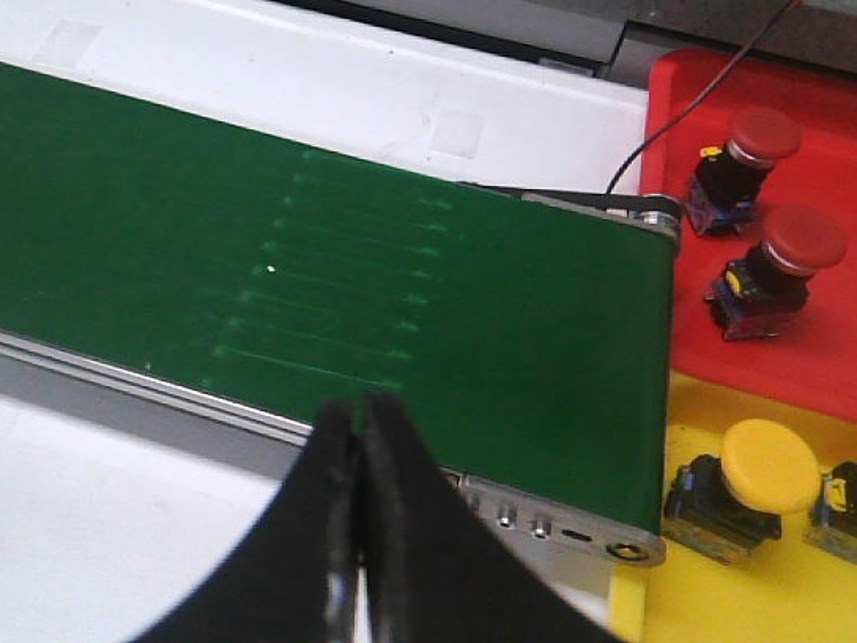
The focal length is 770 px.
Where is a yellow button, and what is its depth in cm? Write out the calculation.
Position in the image: (771, 468)
Endpoints: (722, 466), (818, 466)
Span in the image = 818 − 722 = 96 px
Actual span ≈ 3.6 cm
Distance from the camera = focal length × actual span ÷ span in the image = 770 × 3.6 ÷ 96 = 28.9 cm
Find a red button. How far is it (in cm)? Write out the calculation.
Position in the image: (763, 131)
Endpoints: (731, 133), (801, 133)
Span in the image = 801 − 731 = 70 px
Actual span ≈ 3.6 cm
Distance from the camera = focal length × actual span ÷ span in the image = 770 × 3.6 ÷ 70 = 39.6 cm
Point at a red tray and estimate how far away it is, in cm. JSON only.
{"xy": [808, 367], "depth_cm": 41.7}
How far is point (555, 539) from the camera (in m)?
0.309
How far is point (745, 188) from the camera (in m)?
0.435
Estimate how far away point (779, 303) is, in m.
0.395
